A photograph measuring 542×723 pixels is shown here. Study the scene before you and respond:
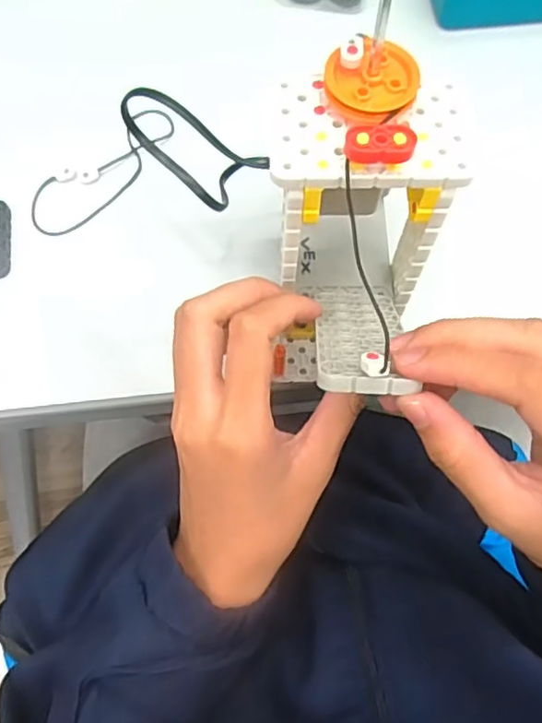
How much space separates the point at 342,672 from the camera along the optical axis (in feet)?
0.967

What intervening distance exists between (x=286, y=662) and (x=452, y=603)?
0.303 ft

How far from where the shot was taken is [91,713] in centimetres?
27.4

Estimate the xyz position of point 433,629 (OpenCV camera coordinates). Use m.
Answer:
(0.082, 0.135, 0.307)

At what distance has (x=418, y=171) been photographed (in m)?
0.226

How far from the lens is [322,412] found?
0.271 meters

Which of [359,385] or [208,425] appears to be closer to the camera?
[359,385]

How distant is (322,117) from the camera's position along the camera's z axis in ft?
0.771

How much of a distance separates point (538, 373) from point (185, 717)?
21.3cm

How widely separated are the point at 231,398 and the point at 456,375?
0.087 meters

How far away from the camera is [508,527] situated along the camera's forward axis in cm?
22.4

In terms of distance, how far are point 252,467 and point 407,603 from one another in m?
0.139

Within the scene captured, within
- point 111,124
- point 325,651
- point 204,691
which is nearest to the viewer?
point 204,691

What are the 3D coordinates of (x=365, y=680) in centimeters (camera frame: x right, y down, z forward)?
(4.5, 15.2, 29.1)

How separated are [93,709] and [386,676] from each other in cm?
13.5

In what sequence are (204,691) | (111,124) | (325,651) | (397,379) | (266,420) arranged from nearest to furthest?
(397,379)
(266,420)
(204,691)
(325,651)
(111,124)

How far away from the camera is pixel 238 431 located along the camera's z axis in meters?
0.243

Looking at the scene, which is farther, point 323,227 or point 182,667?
point 323,227

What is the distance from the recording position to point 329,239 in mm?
324

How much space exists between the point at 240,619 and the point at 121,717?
0.069 m

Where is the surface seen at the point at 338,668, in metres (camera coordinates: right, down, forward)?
(0.033, 0.149, 0.297)

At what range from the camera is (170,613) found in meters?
0.275

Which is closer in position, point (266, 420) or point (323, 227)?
point (266, 420)
